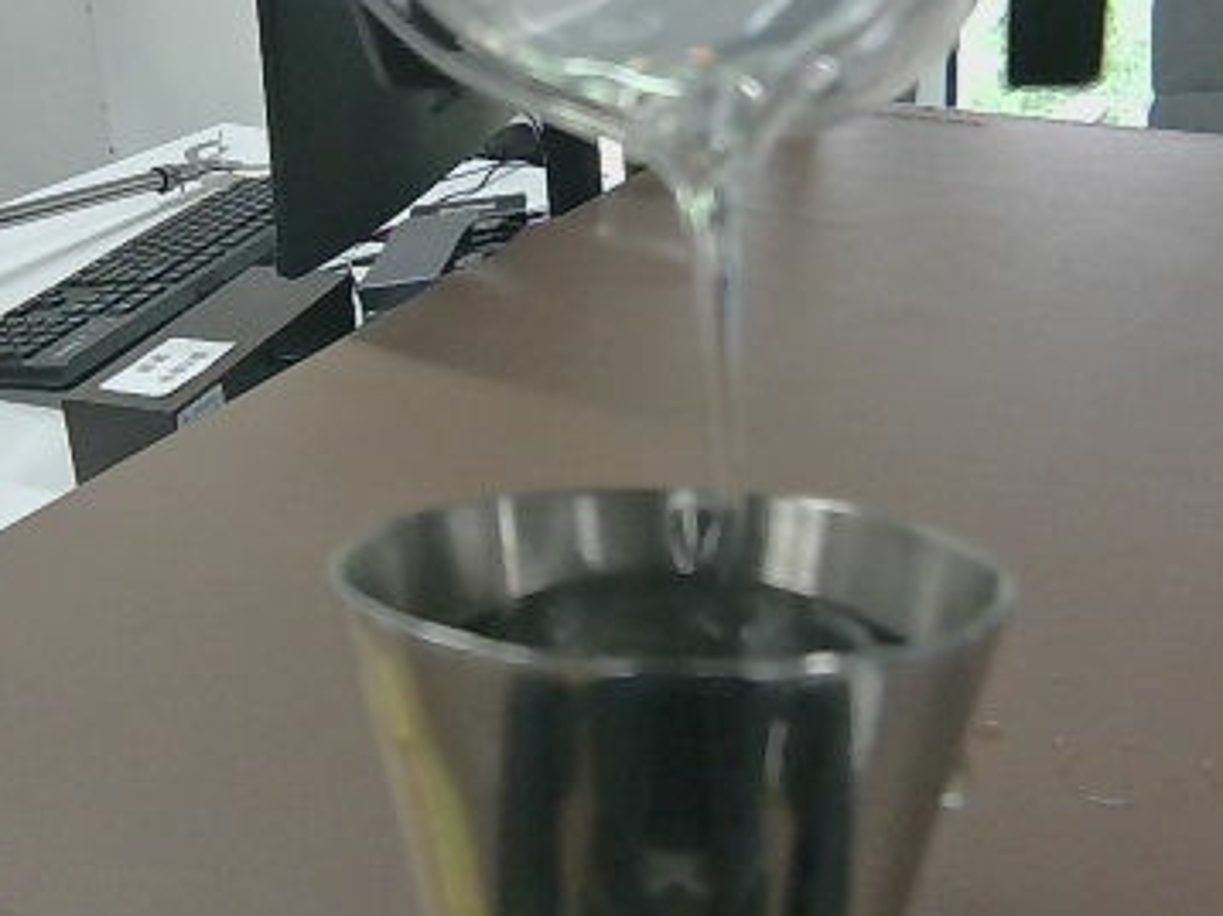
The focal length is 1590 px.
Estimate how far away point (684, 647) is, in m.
0.128
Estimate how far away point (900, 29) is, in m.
0.116
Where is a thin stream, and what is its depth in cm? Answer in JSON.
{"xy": [712, 346], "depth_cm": 85.7}
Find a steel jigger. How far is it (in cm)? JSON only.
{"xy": [674, 815], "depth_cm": 9.5}
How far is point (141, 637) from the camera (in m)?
0.644
